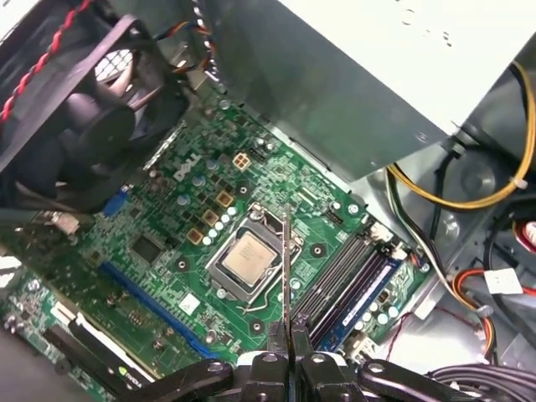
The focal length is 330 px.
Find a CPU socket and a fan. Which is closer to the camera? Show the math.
CPU socket: at (248, 261), depth: about 25.2 cm
Fan: at (85, 131), depth: about 14.8 cm
Comparison: 14.8 < 25.2
Closer: fan
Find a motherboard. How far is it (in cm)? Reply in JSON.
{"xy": [172, 271], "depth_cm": 25.7}
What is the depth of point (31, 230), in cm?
21.6
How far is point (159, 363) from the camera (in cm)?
19.3
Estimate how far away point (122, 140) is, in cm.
17.6
